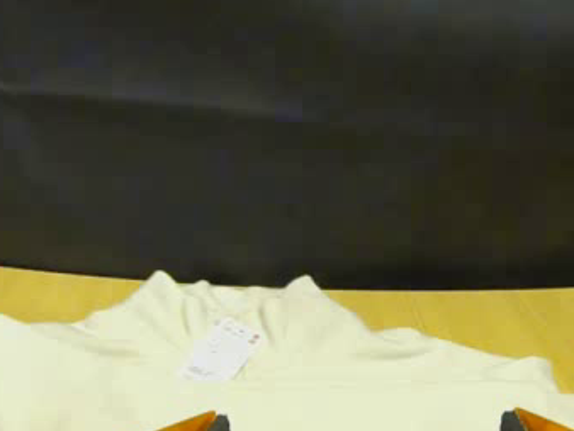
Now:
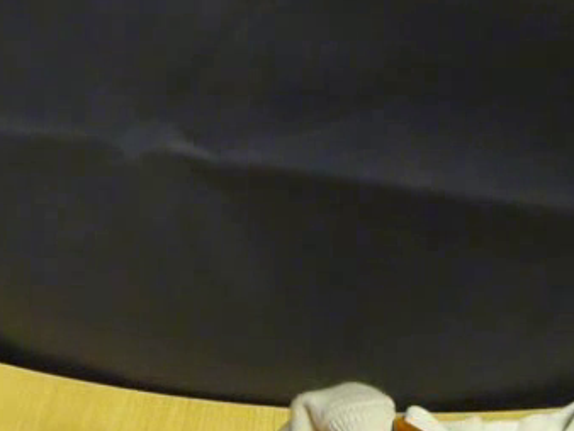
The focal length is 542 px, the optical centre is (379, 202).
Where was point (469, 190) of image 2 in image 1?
[149, 97]
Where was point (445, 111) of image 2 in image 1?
[127, 50]
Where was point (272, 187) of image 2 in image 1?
[42, 103]
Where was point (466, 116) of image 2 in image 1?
[138, 52]
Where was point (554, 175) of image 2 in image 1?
[201, 84]
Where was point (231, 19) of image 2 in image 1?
[19, 11]
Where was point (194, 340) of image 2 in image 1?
[11, 212]
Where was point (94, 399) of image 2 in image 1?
out of view
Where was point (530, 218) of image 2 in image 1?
[192, 114]
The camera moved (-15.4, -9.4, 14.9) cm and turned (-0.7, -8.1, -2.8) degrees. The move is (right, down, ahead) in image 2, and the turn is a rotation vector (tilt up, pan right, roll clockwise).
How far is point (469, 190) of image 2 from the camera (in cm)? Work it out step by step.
Match in image 1: (149, 97)
Lens distortion: too large to triangulate
Depth by eye: about 24.3 cm
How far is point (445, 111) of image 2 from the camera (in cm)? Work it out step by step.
Match in image 1: (127, 50)
Lens distortion: too large to triangulate
Depth by eye: about 22.3 cm
